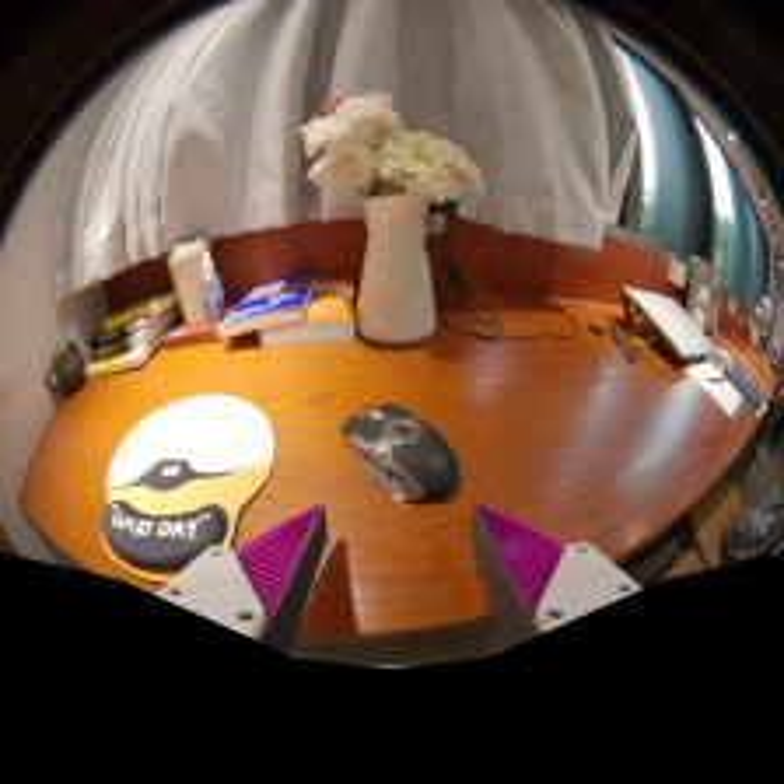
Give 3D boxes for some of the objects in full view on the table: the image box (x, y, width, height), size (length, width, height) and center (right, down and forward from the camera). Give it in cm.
black computer mouse: [343, 402, 115, 98]; [10.6, 5.8, 3.5]; [0.5, 5.3, 25.9] cm

